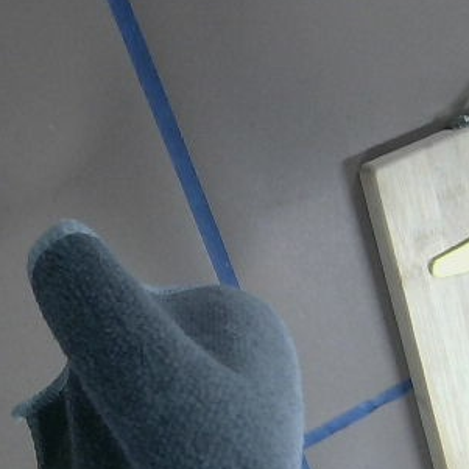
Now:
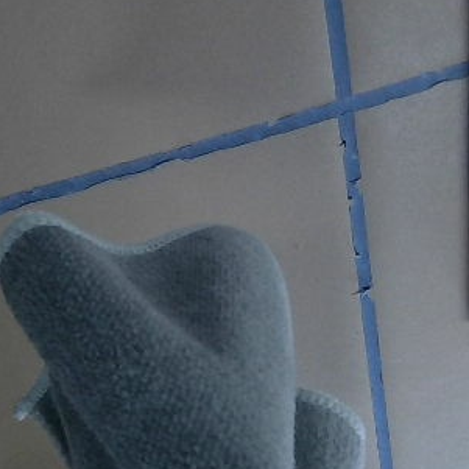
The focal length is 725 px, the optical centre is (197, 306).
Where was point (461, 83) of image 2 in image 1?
[399, 402]
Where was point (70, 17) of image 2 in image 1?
[21, 440]
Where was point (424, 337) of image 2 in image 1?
out of view
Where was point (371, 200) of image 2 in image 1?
out of view
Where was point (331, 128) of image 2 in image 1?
hidden
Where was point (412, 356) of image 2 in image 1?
out of view
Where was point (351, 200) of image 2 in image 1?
out of view
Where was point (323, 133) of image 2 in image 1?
out of view
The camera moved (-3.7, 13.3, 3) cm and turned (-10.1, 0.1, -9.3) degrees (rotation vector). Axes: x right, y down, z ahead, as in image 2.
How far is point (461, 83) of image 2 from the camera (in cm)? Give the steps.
Match in image 1: (399, 402)
Lens distortion: small
Without the rotation = (399, 402) rotated by (10.1, -0.1, 9.3) degrees = (388, 305)
Parallax in y = 305 - 83 = 222 px
Pixels from centre = 305 - 306 = -1 px
Depth = (focal length * move down - pixels from centre * move ahead) / parallax = (725 * 13.3 - (-1) * 3) / 222 = (9642.5 - (-3)) / 222 = 9645.5 / 222 = 43.4 cm
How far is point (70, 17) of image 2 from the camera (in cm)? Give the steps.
Match in image 1: (21, 440)
Lens distortion: small
Without the rotation = (21, 440) rotated by (10.1, -0.1, 9.3) degrees = (13, 282)
Parallax in y = 282 - 17 = 265 px
Pixels from centre = 282 - 306 = -24 px
Depth = (focal length * move down - pixels from centre * move ahead) / parallax = (725 * 13.3 - (-24) * 3) / 265 = (9642.5 - (-72)) / 265 = 9714.5 / 265 = 36.7 cm
